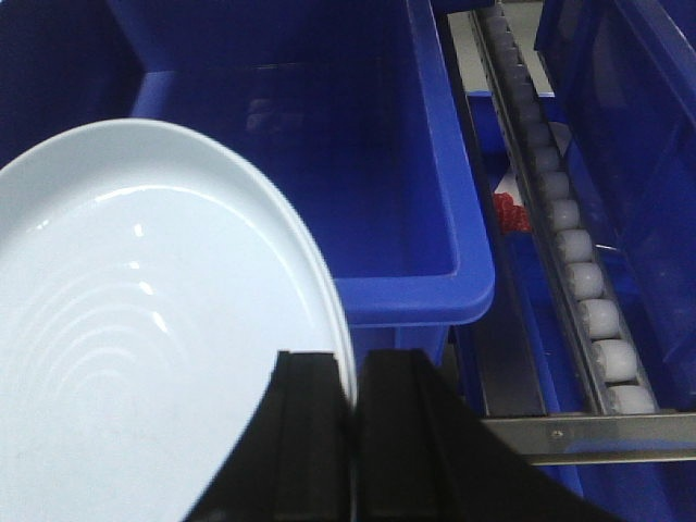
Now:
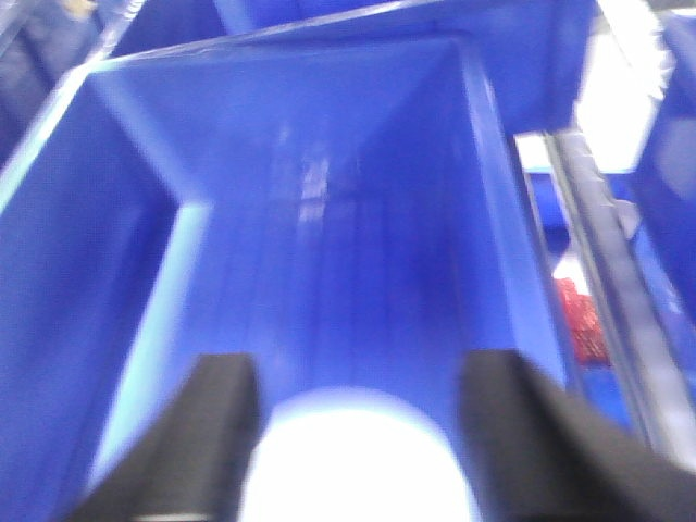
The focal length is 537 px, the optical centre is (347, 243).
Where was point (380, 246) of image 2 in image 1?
[324, 106]
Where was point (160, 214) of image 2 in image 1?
[128, 79]
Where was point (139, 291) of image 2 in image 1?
hidden
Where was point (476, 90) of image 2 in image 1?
out of view
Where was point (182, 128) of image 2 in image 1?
out of view
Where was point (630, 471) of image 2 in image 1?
on the gripper
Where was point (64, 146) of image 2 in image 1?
out of view
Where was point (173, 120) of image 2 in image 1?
out of view
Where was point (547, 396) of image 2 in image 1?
on the gripper
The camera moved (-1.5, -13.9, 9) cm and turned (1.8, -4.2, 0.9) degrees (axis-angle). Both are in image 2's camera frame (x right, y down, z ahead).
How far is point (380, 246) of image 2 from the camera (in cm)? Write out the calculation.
Match in image 1: (324, 106)
Lens distortion: small
With the camera's turn undone = (324, 106) rotated by (-1.8, 4.2, -0.9) degrees = (361, 124)
Parallax in y = 124 - 246 = -122 px
Pixels from centre = 124 - 243 = -119 px
Depth = (focal length * move down - pixels from centre * move ahead) / parallax = (537 * (-13.9) - (-119) * 9) / (-122) = (-7464.3 - (-1071)) / (-122) = -6393.3 / (-122) = 52.4 cm
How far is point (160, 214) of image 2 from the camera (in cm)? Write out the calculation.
Match in image 1: (128, 79)
Lens distortion: small
With the camera's turn undone = (128, 79) rotated by (-1.8, 4.2, -0.9) degrees = (172, 104)
Parallax in y = 104 - 214 = -110 px
Pixels from centre = 104 - 243 = -139 px
Depth = (focal length * move down - pixels from centre * move ahead) / parallax = (537 * (-13.9) - (-139) * 9) / (-110) = (-7464.3 - (-1251)) / (-110) = -6213.3 / (-110) = 56.5 cm
